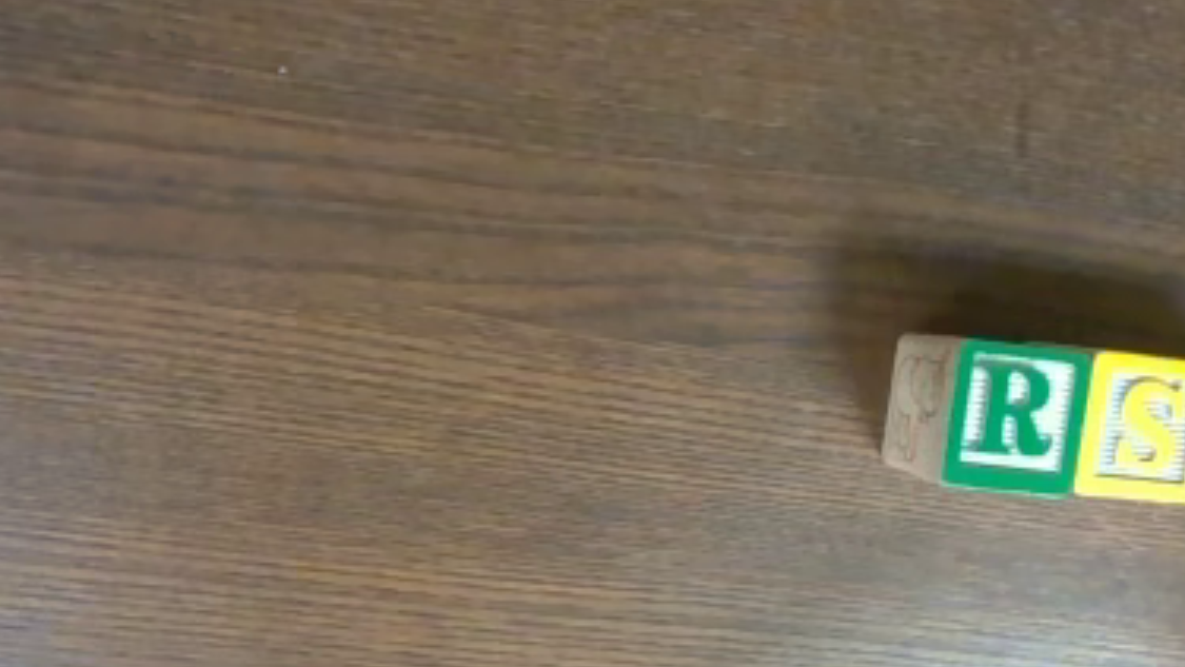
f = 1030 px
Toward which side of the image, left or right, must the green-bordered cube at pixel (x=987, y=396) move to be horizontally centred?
Left.
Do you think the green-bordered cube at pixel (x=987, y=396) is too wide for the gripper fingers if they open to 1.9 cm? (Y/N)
Y.
